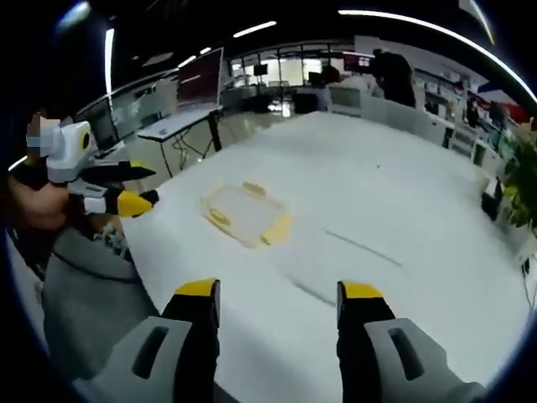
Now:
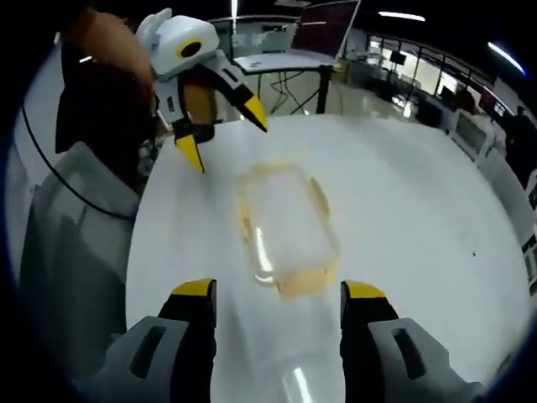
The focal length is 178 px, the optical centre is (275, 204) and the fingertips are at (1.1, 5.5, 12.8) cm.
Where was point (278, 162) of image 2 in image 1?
[215, 190]
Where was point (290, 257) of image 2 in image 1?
[258, 224]
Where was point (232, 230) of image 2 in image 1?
[216, 235]
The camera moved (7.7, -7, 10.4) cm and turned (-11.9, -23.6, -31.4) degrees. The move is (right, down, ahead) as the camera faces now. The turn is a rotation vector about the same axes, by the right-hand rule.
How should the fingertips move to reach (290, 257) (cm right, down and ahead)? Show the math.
Match in image 1: (258, 224)
Lens distortion: small
Corrected for the turn = (258, 224) rotated by (11.9, 23.6, 31.4) degrees = (332, 197)
Parallax in y = 197 − 257 = -60 px
Pixels from centre = 197 − 204 = -7 px
Depth = (focal length × move down − pixels from centre × move ahead) / parallax = (178 × (-7) − (-7) × 10.4) / (-60) = (-1246 − (-72.8)) / (-60) = -1173.2 / (-60) = 19.6 cm
Right of the camera ≈ 1.7 cm
Down from the camera ≈ 6.1 cm
Offset = (right, down, depth) − fingertips = (1.7, 6.1, 19.6) − (1.1, 5.5, 12.8) = (0.6, 0.6, 6.8) cm
Would closing now pinch that exact spot? no
